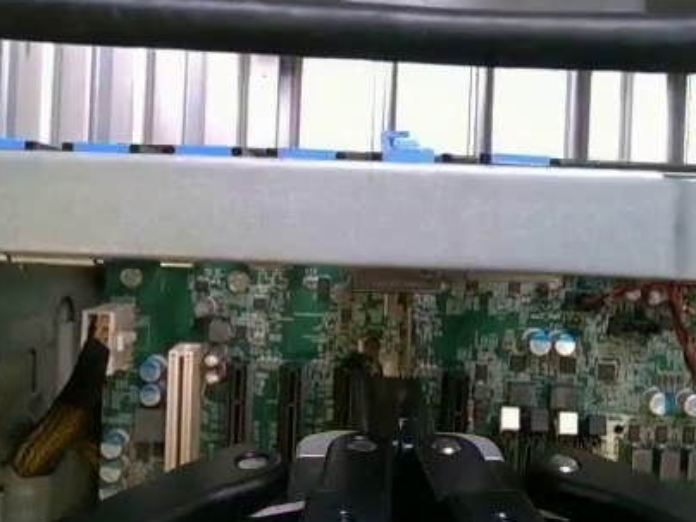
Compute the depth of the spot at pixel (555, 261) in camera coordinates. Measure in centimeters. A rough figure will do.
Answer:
11
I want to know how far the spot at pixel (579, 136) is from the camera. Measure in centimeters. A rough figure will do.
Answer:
28
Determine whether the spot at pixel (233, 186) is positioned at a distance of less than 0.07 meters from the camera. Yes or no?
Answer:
no
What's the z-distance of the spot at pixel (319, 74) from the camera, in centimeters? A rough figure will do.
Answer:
27
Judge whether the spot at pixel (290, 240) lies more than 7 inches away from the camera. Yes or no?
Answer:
no
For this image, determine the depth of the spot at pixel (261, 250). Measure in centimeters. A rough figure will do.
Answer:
11
